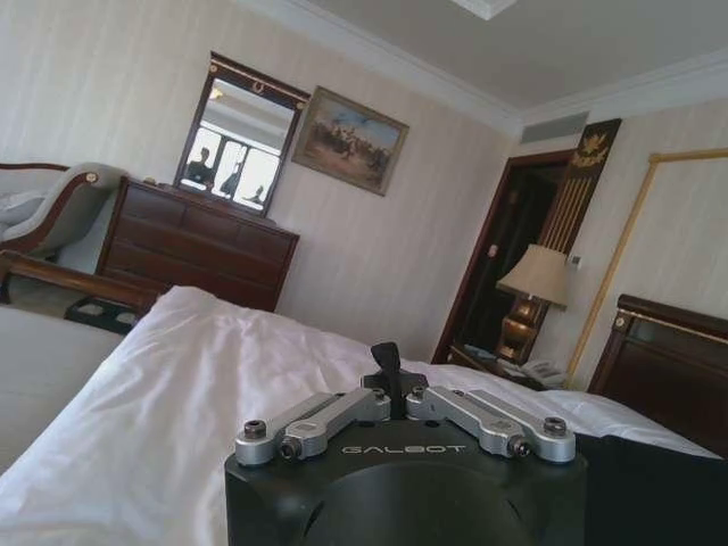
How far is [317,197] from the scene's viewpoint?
3.575 metres

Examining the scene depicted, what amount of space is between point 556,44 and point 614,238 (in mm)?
1201

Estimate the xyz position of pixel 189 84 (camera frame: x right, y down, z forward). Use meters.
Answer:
(-1.262, -1.387, 3.180)

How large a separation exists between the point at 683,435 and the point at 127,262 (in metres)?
3.105

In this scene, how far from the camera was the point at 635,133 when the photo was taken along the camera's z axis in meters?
2.649

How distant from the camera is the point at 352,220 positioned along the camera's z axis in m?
3.680

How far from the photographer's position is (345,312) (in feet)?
12.454

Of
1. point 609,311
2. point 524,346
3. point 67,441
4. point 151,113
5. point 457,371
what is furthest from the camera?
point 151,113

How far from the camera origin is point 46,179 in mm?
2914

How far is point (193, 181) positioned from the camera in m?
3.263

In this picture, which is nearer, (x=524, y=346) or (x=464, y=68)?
(x=524, y=346)

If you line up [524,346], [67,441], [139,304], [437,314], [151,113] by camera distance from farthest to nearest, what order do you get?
[437,314] > [151,113] > [524,346] > [139,304] > [67,441]

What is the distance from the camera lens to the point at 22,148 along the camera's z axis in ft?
9.759

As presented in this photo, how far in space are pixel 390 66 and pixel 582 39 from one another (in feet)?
4.864

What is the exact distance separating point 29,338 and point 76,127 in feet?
7.984

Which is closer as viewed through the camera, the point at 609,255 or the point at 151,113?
the point at 609,255

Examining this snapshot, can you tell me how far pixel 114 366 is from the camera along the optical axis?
0.837 m

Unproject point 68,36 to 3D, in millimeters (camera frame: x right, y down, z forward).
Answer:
(-1965, -1600, 2938)

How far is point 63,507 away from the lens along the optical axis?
467 millimetres

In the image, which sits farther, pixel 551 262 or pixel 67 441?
pixel 551 262

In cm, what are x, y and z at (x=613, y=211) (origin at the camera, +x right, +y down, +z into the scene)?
(145.6, -40.2, 263.1)

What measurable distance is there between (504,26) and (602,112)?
0.895m

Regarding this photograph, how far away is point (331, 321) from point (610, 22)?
2.723 m
